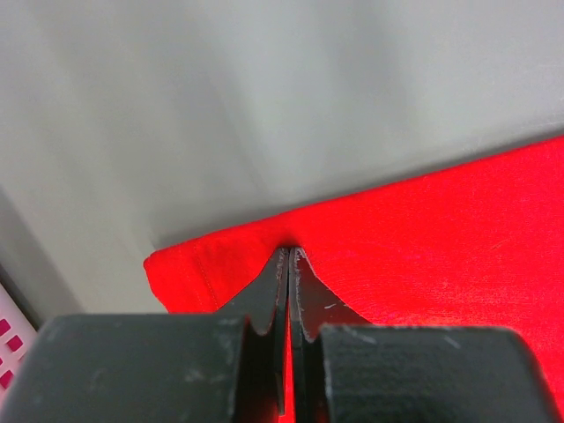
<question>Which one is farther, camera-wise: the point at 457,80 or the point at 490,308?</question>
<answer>the point at 490,308</answer>
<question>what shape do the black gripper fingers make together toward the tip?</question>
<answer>They taper to a narrow point.</answer>
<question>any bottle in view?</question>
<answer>No, there's no bottle in view.</answer>
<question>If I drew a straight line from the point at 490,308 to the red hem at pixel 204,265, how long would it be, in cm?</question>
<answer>12.6 cm</answer>
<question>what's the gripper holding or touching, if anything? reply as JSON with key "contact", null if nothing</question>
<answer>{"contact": "red cloth"}</answer>
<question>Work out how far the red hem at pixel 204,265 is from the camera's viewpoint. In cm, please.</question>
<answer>15.5 cm</answer>
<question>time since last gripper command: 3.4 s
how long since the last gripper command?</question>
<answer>It's been 3.4 s since the last gripper command.</answer>
